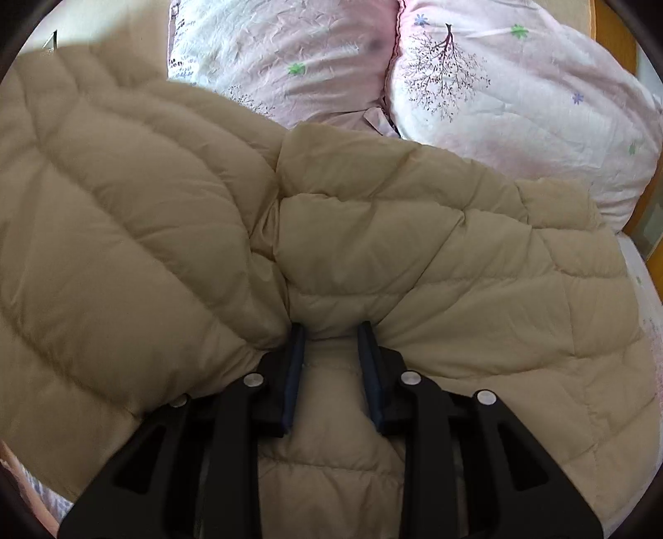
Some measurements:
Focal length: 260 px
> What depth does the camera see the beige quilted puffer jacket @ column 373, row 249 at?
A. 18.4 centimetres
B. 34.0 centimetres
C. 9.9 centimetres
C
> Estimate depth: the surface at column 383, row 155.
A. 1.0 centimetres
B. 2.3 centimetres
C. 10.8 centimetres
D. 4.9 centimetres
C
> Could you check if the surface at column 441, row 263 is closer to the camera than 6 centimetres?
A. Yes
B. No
B
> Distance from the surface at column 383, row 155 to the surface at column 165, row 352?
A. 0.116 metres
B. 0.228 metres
A
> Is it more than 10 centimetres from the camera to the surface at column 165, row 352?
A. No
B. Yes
A
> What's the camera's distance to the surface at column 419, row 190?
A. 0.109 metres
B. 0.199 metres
A
